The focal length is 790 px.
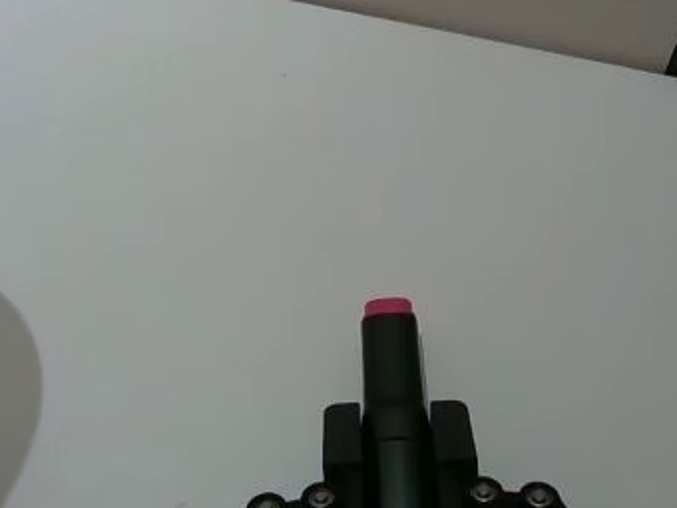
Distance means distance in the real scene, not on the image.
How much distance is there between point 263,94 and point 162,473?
0.125m

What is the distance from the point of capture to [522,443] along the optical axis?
190 mm

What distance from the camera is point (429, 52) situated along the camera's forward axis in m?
0.264

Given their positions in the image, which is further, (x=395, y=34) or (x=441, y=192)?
(x=395, y=34)

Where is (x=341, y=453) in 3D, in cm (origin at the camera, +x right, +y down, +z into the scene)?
(0.1, 3.7, 15.1)

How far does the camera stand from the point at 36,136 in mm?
249

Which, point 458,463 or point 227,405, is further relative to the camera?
point 227,405

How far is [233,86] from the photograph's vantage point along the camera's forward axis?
25.9 centimetres

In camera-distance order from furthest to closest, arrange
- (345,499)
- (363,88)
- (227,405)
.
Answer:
(363,88) → (227,405) → (345,499)

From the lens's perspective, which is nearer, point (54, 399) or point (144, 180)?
point (54, 399)

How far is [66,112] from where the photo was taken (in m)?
0.255

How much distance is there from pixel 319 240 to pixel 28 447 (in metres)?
0.090

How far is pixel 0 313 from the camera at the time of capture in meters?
0.214

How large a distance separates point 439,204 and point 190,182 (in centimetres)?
7.5

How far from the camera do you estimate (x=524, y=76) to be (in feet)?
0.842

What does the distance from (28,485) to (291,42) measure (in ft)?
0.524

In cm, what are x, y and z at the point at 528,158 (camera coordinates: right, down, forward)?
(5.9, -3.0, 23.9)

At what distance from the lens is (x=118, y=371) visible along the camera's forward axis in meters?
0.204

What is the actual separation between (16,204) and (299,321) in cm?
9.4

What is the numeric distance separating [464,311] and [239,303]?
0.061m

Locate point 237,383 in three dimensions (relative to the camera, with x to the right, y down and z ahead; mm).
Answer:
(-25, 32, 201)

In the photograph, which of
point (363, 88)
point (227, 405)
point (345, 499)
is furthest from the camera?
point (363, 88)

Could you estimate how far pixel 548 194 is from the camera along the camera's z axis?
0.232 m
